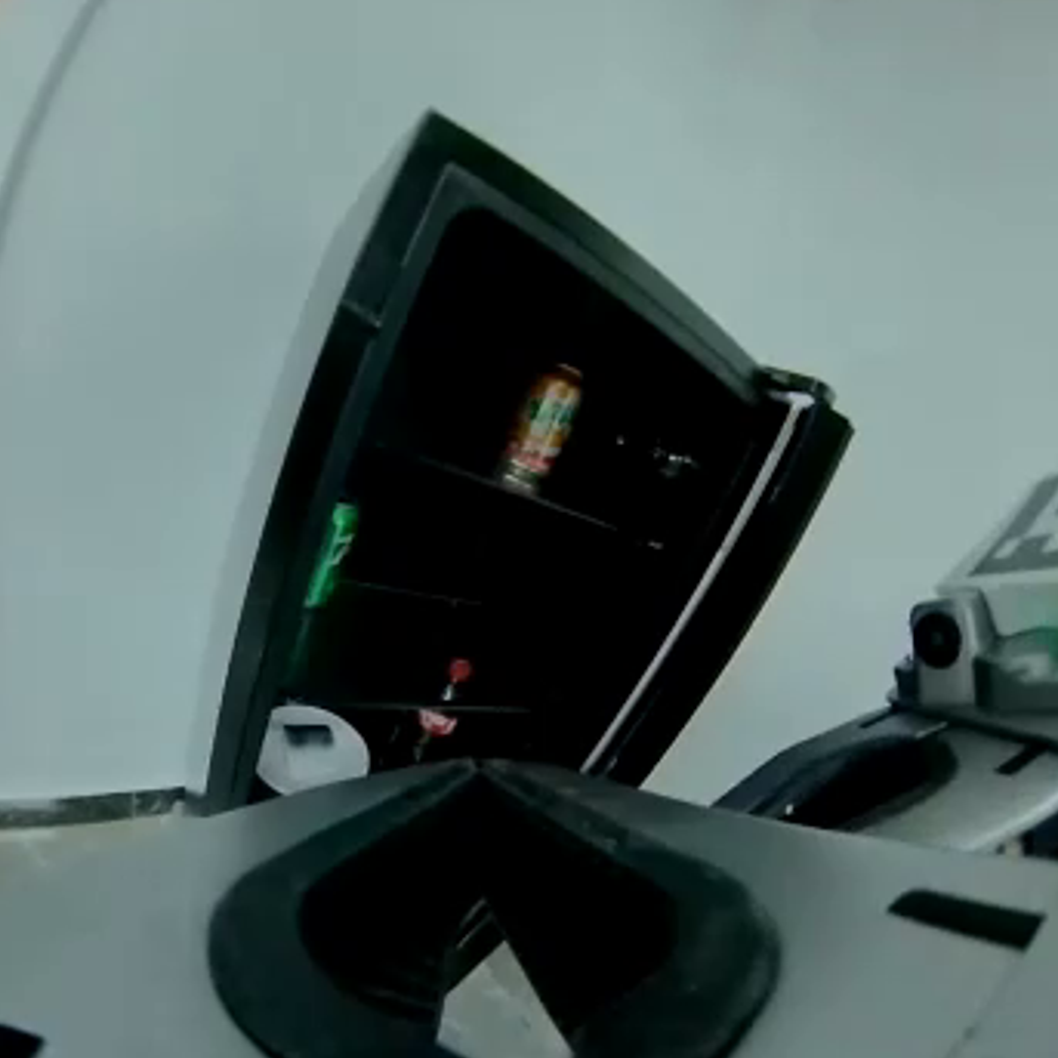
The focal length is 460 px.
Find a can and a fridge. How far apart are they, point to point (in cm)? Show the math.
Can: pixel (541, 433), depth ≈ 44.0 cm
Fridge: pixel (451, 603), depth ≈ 60.4 cm
Gap in the image plane ≈ 20.6 cm
Depth gap = 60.4 − 44.0 = 16.4 cm
Total distance = √(gap in the image plane² + depth gap²) = √(20.6² + 16.4²) = 26.3 cm
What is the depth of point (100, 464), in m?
0.435
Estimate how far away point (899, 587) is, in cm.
50.4
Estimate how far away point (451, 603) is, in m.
0.604
